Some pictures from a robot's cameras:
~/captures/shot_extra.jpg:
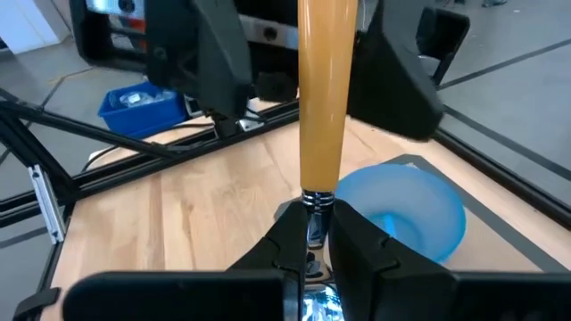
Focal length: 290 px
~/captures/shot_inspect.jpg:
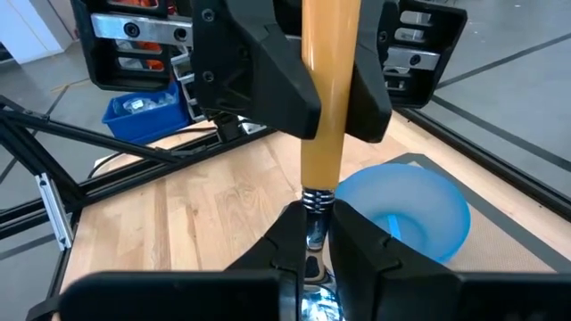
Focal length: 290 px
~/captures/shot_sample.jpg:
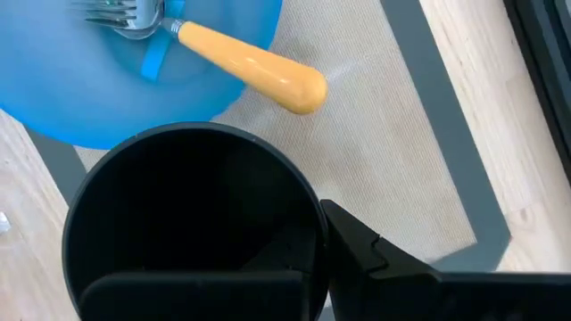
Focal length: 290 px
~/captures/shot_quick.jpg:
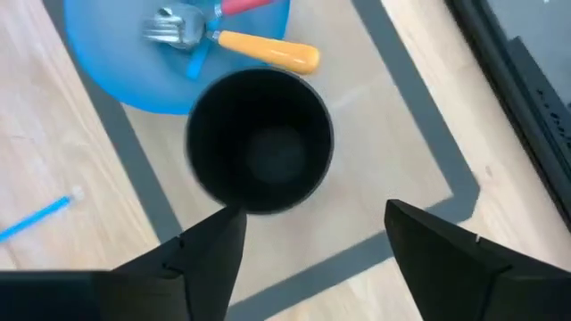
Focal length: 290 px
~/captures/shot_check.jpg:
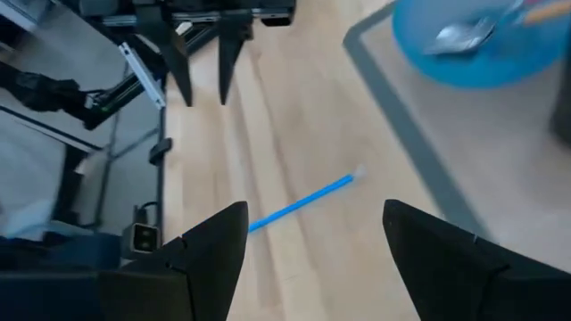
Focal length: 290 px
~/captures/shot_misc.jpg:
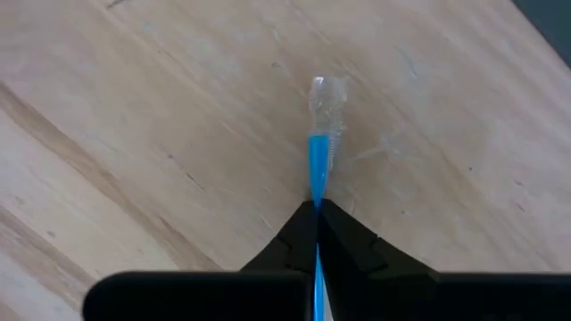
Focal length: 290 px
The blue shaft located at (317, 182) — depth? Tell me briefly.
Approximately 3.7 inches.
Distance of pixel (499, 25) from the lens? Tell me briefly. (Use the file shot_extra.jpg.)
It's about 122.1 inches away.
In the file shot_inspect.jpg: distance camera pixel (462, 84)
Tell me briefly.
Somewhere near 89.9 inches.
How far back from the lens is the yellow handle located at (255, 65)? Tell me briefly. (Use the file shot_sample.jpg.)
Maybe 4.6 inches.
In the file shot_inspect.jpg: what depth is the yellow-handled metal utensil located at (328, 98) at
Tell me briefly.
Roughly 3.5 inches.
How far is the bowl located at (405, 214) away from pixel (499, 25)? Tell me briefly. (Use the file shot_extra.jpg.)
About 148.0 inches.
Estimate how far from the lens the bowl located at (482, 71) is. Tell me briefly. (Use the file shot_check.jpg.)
10.3 inches from the camera.
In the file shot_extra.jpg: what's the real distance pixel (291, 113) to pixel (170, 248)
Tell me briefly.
roughly 15.9 inches
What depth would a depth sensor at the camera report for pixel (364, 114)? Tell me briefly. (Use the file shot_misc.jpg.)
Roughly 3.4 inches from the viewpoint.
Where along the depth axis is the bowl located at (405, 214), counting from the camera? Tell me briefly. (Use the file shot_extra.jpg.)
The depth is 17.2 inches.
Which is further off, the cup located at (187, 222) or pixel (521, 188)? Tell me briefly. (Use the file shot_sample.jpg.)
Pixel (521, 188) is farther.
